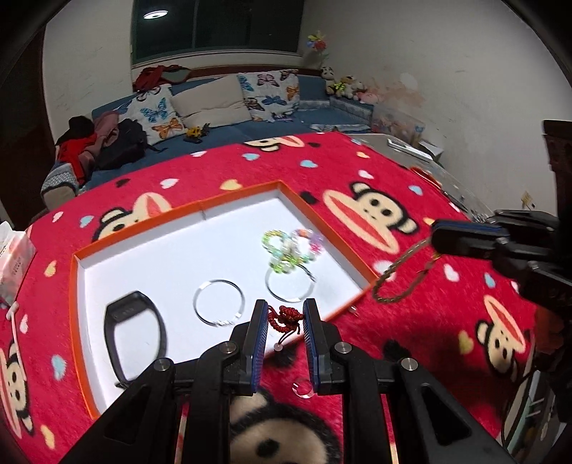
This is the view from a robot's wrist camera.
Input: How much distance separates the camera from the black backpack seen at (121, 144)? Answer in inches. Just the number.
Output: 36.3
Input: Distance from camera: which is greater, the beige cushion seen at (211, 101) or the surface at (282, 247)?
Output: beige cushion seen at (211, 101)
Input: The surface at (294, 247) vs the surface at (170, 339), which is nearer the lens?
Output: surface at (170, 339)
Input: Are the camera and the surface at (163, 112) separated by more than 110 inches?
Output: no
Input: The beige cushion seen at (211, 101) and the surface at (198, 303): distance? Answer in inches. Just the number.
Output: 67.3
